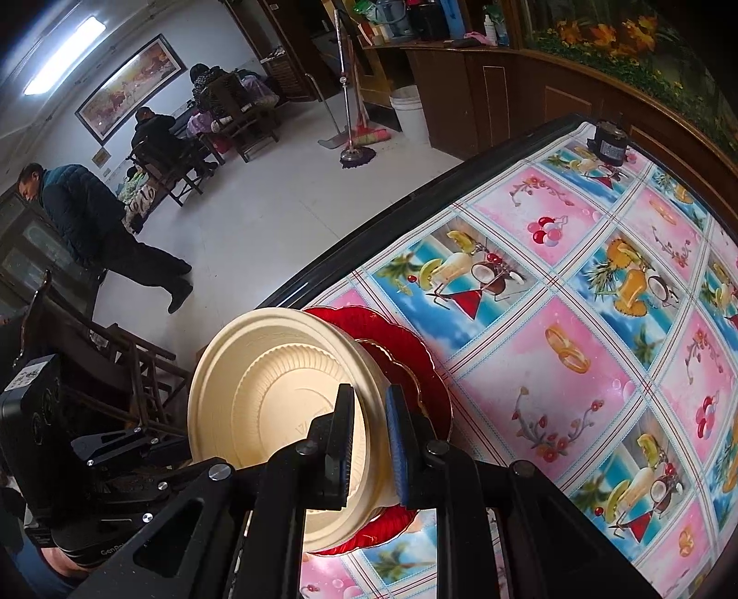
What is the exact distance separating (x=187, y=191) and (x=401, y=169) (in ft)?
8.971

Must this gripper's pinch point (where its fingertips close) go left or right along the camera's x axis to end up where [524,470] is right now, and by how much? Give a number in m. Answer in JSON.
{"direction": "right", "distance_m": 0.046}

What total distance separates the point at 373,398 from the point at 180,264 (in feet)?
7.132

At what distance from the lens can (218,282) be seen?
165.7 cm

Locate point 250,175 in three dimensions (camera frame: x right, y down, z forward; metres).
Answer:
(-1.069, -1.343, 2.268)

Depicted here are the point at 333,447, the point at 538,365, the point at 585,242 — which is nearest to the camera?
the point at 333,447

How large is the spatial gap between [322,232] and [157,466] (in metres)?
1.497

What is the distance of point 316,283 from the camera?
32.7 cm

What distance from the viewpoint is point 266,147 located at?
2498mm

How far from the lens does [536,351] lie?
215mm

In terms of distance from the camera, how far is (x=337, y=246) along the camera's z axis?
0.351 meters

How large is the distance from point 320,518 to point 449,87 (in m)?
1.631

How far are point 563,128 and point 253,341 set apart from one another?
0.580m

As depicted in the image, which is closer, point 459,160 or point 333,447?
point 333,447

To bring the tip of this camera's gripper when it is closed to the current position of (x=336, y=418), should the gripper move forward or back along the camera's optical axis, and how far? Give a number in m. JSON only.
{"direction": "back", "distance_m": 0.033}

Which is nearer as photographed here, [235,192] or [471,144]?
[471,144]

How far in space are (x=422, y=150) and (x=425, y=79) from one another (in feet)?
1.787

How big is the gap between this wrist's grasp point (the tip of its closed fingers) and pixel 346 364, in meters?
0.018

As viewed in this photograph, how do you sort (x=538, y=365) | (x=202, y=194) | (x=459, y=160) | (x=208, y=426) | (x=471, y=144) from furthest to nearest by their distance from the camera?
(x=202, y=194)
(x=459, y=160)
(x=471, y=144)
(x=538, y=365)
(x=208, y=426)

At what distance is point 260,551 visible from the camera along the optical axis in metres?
0.040

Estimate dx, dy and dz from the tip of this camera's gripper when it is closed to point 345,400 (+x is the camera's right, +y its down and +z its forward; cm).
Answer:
(-0.9, -0.4, -2.0)

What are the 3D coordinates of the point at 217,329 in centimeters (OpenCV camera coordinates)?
(-83.5, 6.7, 146.3)

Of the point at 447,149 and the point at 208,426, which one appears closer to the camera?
the point at 208,426

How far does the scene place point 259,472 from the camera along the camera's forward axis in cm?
7.2

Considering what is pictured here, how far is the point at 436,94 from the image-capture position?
114.3cm

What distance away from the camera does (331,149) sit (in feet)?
6.479

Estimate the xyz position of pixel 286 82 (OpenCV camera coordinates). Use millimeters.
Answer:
(-1070, -3249, 2777)
